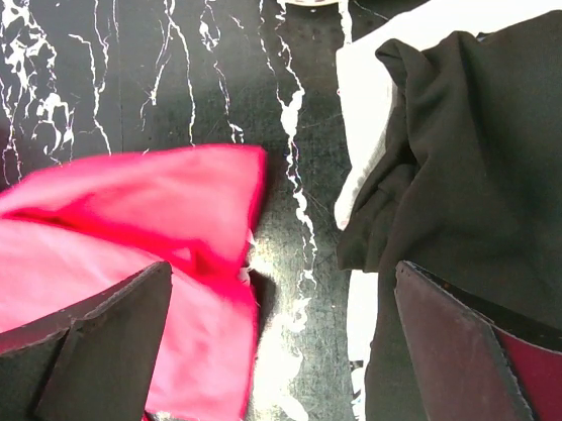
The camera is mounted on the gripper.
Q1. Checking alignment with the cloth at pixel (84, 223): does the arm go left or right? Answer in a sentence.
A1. To reach the cloth at pixel (84, 223), the hand has to go left.

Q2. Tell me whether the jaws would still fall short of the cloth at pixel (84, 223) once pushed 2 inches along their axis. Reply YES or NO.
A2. YES.

